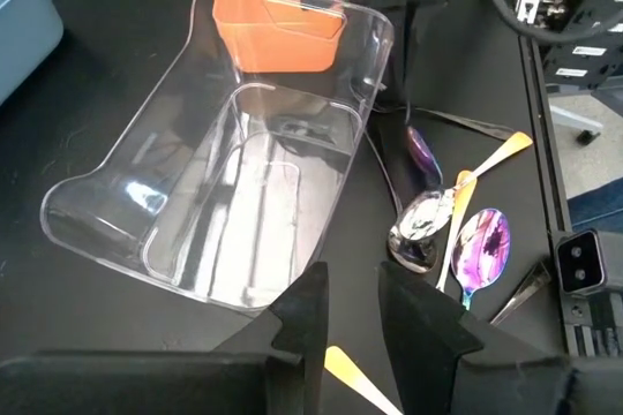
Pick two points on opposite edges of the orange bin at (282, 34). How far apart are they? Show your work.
Real span ~ 12.2 cm
Opposite edges: (220, 36), (339, 36)
Span in pixels = 339 - 220 = 119 px
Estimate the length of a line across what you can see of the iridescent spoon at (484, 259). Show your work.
Real span ~ 4.2 cm
Opposite edges: (455, 249), (504, 267)
Span in pixels = sqrt((504 - 455)**2 + (267 - 249)**2) = 52 px
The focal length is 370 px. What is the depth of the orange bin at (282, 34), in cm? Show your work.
Distance = focal length * real span / span in pixels = 370 * 12.2 / 119 = 37.9 cm
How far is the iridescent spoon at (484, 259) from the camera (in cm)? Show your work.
Distance = focal length * real span / span in pixels = 370 * 4.2 / 52 = 29.9 cm
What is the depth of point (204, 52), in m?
0.437
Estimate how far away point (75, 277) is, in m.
0.323
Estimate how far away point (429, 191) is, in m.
0.341
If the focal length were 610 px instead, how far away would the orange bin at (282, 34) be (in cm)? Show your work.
Distance = focal length * real span / span in pixels = 610 * 12.2 / 119 = 62.5 cm
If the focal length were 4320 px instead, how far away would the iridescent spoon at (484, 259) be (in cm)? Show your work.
Distance = focal length * real span / span in pixels = 4320 * 4.2 / 52 = 348.9 cm
